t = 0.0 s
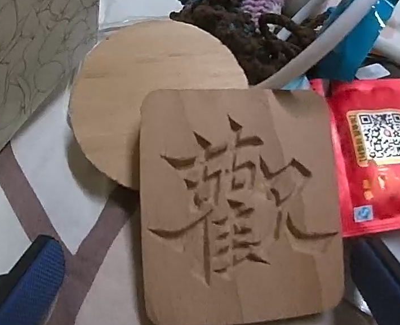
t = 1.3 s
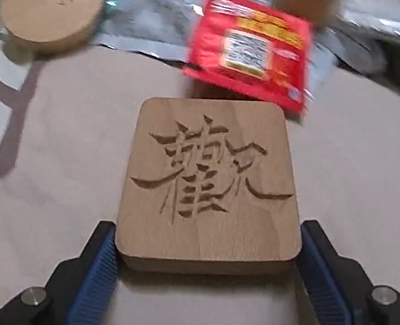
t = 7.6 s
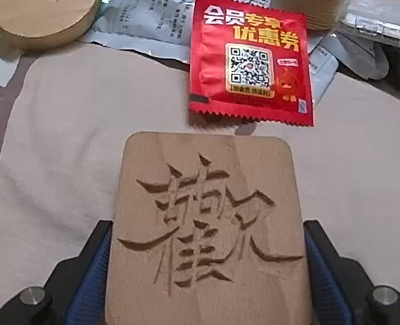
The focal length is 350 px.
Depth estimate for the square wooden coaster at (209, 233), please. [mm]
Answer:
108 mm
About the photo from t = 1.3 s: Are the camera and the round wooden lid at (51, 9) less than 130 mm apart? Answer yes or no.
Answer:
No
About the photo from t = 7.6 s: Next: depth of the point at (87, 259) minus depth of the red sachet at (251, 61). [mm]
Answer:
-61 mm
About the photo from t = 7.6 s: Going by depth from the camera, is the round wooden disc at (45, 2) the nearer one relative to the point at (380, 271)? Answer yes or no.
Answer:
No
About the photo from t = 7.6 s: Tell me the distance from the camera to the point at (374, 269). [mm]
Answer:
118 mm
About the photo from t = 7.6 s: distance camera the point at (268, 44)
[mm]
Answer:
162 mm
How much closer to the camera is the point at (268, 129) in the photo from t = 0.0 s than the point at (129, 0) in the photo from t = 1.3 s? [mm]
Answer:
87 mm
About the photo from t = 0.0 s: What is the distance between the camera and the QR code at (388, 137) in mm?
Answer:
114 mm
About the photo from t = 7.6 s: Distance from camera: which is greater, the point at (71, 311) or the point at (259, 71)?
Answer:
The point at (259, 71)
